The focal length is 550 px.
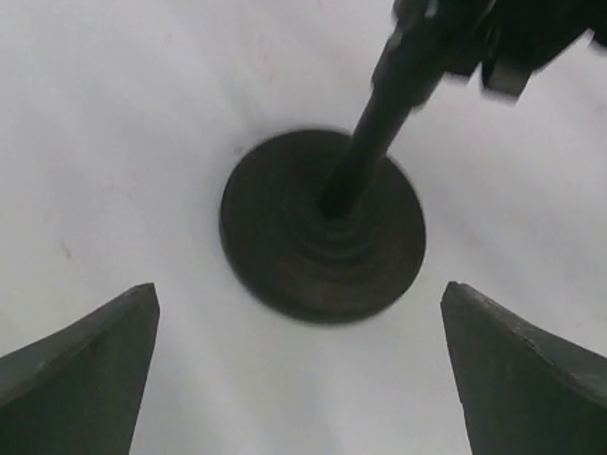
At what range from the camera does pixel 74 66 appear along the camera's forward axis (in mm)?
306

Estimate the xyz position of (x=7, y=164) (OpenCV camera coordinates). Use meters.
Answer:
(-0.149, -0.032, 0.275)

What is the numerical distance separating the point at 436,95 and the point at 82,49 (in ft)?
0.729

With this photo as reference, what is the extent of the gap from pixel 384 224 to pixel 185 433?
0.473 ft

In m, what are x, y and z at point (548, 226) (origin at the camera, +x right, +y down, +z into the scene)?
(0.153, -0.001, 0.340)

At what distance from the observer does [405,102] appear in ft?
0.639

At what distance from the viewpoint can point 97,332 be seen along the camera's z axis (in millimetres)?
104

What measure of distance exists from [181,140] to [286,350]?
0.422 feet

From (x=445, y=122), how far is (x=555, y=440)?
29.8 cm

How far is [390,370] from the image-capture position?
0.281m

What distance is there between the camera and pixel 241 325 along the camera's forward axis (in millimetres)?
271

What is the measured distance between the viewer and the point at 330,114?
33.6cm

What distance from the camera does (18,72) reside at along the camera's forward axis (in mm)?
296

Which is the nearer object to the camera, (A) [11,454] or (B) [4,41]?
(A) [11,454]

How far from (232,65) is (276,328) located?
164 millimetres

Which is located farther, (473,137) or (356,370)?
(473,137)

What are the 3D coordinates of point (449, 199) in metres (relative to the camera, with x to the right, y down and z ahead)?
(0.088, -0.017, 0.331)

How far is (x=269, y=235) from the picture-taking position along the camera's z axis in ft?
0.914

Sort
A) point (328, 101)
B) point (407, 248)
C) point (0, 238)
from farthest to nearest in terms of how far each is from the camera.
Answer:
point (328, 101) → point (407, 248) → point (0, 238)

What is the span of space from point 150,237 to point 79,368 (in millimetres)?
188

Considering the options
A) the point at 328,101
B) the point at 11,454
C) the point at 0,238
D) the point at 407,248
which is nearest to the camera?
the point at 11,454

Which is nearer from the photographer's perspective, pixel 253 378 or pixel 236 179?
pixel 253 378

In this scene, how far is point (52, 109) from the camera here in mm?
293
